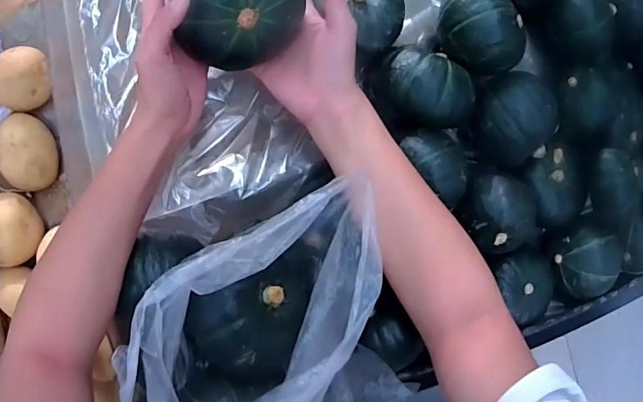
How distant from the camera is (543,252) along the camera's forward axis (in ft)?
1.637

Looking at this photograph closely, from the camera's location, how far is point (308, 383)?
0.981 ft

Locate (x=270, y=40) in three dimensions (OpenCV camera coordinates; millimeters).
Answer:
(-37, -122, 343)

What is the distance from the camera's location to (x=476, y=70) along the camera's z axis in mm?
417

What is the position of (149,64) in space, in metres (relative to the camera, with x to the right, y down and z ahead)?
(-0.115, -0.093, 0.295)

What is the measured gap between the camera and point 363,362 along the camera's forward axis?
15.64 inches

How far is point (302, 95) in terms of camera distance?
0.370 m

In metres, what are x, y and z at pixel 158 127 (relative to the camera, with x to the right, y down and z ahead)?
(-0.117, -0.053, 0.324)

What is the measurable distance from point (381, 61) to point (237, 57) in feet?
0.446

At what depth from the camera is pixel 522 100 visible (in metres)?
0.403

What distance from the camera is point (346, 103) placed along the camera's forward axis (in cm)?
35.7

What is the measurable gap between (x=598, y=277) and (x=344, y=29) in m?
0.381

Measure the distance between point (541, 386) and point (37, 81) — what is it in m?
0.476

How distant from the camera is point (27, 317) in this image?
0.288 m

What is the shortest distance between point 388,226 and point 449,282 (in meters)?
0.063

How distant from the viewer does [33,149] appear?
373 millimetres
